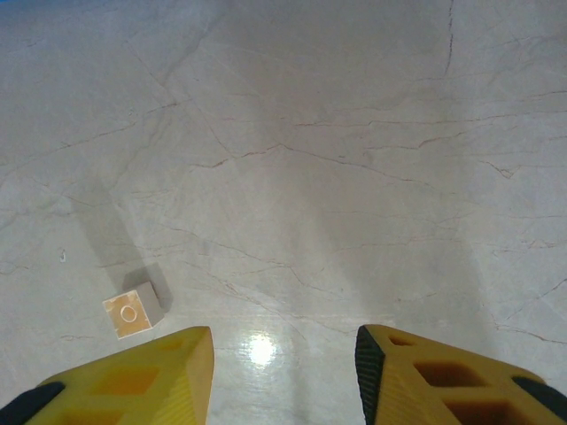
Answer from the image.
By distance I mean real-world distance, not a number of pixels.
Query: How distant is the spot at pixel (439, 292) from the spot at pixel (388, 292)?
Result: 33 millimeters
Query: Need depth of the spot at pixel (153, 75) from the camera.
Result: 250 millimeters
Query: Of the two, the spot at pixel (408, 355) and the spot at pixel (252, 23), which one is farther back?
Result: The spot at pixel (252, 23)
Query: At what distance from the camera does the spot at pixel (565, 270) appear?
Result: 216 millimeters
